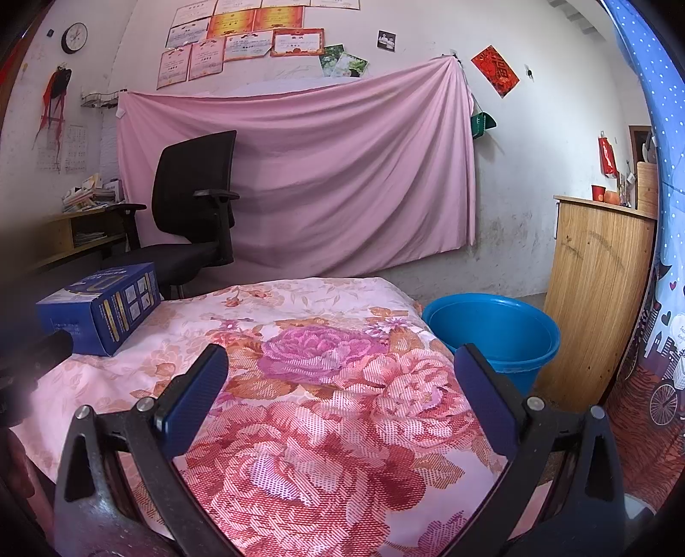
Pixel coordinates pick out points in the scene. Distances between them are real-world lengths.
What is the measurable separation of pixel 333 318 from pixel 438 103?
131.0 cm

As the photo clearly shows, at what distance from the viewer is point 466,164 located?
1.182m

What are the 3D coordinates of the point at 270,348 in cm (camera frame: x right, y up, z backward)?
(-6.9, -7.6, -25.3)

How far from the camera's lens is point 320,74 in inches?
40.54

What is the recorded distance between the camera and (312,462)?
0.122 m

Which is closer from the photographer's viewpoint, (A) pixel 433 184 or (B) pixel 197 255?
(B) pixel 197 255

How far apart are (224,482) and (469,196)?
145.6 cm

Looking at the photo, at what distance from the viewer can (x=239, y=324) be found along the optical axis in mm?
309

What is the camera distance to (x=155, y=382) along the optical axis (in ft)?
0.616

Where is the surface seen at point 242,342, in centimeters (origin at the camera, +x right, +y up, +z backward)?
(-10.1, -7.3, -26.0)

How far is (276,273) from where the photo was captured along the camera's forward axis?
48.40 inches

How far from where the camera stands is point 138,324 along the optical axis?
29.6 centimetres

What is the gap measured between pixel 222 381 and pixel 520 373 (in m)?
0.357

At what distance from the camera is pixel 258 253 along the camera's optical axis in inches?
46.36

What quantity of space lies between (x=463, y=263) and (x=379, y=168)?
2.417ft

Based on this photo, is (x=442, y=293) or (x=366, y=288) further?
(x=442, y=293)

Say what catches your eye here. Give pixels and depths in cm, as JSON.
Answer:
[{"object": "bench", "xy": [299, 385], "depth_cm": 19.3}]

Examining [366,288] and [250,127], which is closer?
[366,288]
